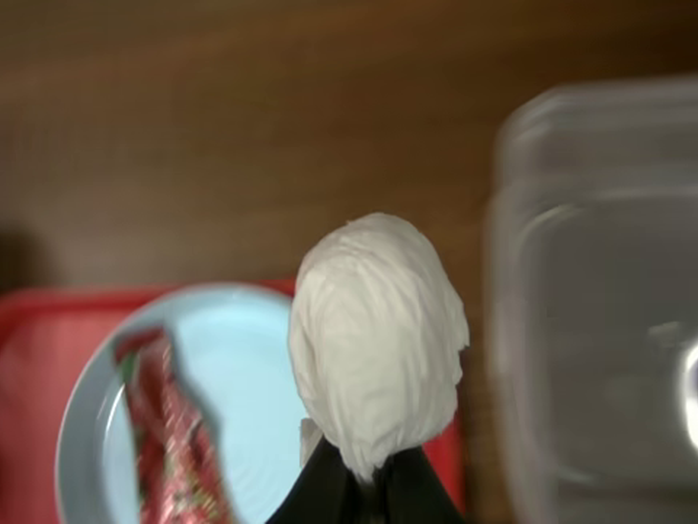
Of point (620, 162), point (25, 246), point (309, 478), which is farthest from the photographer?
point (25, 246)

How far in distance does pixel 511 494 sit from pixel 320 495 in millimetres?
212

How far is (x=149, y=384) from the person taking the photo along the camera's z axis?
0.26 m

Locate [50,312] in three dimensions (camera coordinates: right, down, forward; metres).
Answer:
(-0.180, 0.030, 0.290)

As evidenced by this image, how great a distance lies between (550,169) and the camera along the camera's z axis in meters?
0.25

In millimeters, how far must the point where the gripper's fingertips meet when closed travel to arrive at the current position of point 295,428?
167

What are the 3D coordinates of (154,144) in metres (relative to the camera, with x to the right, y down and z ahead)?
(-0.120, -0.073, 0.297)

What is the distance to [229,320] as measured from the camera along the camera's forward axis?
0.842 feet

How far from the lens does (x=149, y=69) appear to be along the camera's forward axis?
0.30 m

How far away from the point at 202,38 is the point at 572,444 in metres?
0.32

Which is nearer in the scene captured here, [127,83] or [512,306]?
[512,306]

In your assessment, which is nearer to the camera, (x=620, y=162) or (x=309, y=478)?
(x=309, y=478)

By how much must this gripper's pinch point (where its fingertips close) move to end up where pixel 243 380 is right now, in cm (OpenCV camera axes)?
(-6.0, 2.9, 16.0)

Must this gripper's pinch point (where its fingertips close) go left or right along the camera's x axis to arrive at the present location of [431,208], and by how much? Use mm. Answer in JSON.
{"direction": "right", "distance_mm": 43}

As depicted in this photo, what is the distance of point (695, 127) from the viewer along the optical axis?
0.24 metres

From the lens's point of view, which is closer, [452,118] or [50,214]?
[452,118]

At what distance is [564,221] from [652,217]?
45mm

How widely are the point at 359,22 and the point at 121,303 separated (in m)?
0.22

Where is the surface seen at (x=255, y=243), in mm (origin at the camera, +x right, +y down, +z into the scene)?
(-54, -11, 277)

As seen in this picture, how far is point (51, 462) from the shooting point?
0.28 m

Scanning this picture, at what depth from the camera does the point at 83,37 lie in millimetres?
316

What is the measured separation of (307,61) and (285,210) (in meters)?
0.09

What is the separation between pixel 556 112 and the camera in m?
0.26

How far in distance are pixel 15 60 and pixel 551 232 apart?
1.183 feet

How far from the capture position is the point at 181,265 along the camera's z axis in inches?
11.14

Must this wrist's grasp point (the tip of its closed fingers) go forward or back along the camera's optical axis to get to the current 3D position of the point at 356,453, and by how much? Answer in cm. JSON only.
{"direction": "back", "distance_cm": 2.1}

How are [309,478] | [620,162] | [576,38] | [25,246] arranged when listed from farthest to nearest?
1. [25,246]
2. [576,38]
3. [620,162]
4. [309,478]
